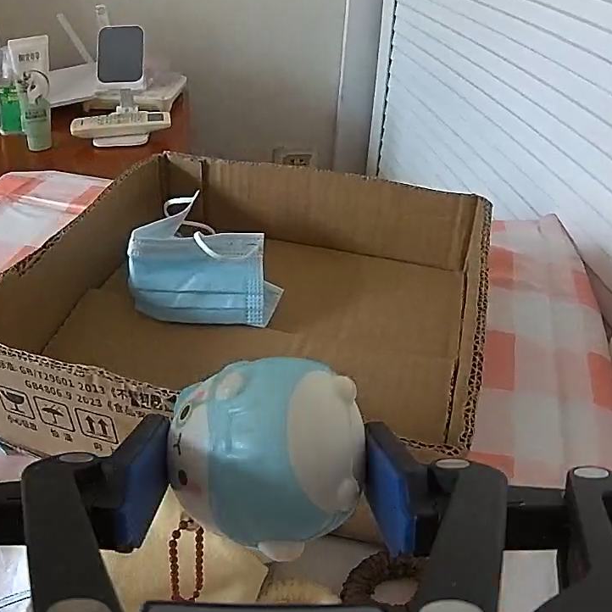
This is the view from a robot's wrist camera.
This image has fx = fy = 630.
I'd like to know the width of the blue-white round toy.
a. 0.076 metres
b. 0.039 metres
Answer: b. 0.039 metres
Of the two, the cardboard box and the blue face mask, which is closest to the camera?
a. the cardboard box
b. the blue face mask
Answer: b. the blue face mask
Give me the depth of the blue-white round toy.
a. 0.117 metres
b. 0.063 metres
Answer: a. 0.117 metres
